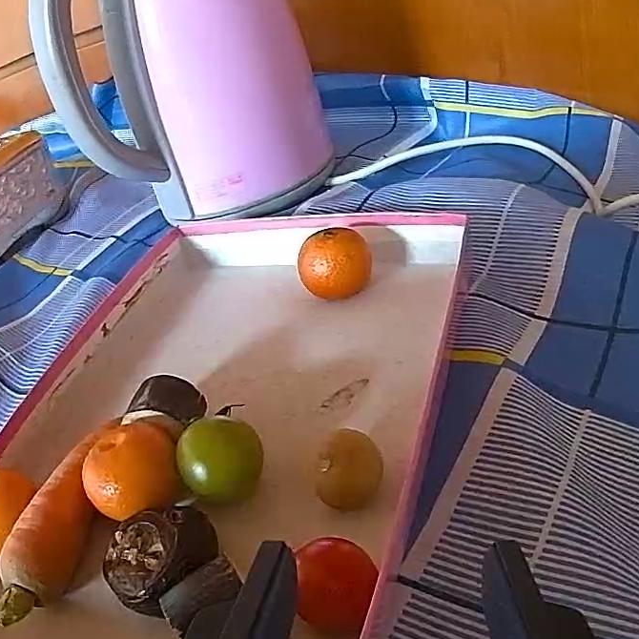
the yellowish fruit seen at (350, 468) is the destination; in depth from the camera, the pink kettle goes closer
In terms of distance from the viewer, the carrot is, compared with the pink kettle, closer.
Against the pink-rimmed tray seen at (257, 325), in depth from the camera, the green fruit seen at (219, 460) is closer.
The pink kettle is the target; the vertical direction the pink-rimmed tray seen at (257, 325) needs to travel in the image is up.
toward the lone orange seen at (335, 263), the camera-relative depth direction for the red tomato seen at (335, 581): farther
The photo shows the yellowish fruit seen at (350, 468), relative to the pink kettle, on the right.
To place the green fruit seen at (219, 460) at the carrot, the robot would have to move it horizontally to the left in the image.
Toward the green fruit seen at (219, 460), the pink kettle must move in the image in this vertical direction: down.
